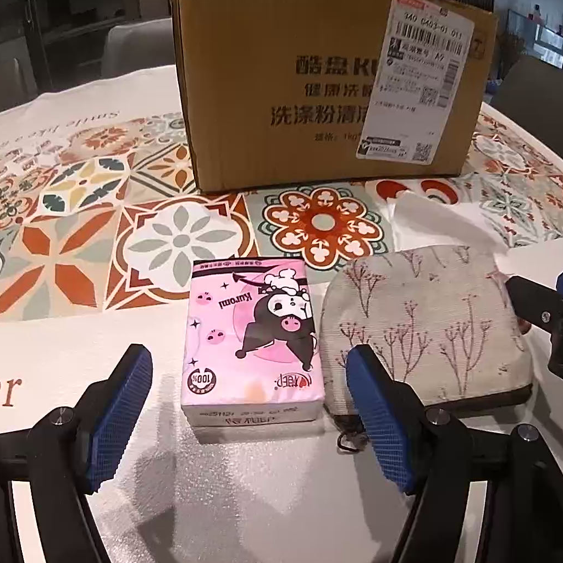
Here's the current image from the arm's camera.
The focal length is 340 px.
The patterned tile cloth seen at (98, 219) and the cardboard box seen at (257, 38): which of them is farther from the lens? Answer in a sentence.
Answer:
Seen from the camera, of the patterned tile cloth seen at (98, 219) and the cardboard box seen at (257, 38) the further one is the patterned tile cloth.
How much distance separates the camera from the pink tissue pack seen at (251, 360)? Answer in a sentence.
Answer:
The image puts the pink tissue pack seen at (251, 360) at a depth of 11.8 cm.
Set the gripper width for the pink tissue pack seen at (251, 360): how wide is it? Answer in a sentence.
Answer:
For the pink tissue pack seen at (251, 360), the width is 4.9 cm.
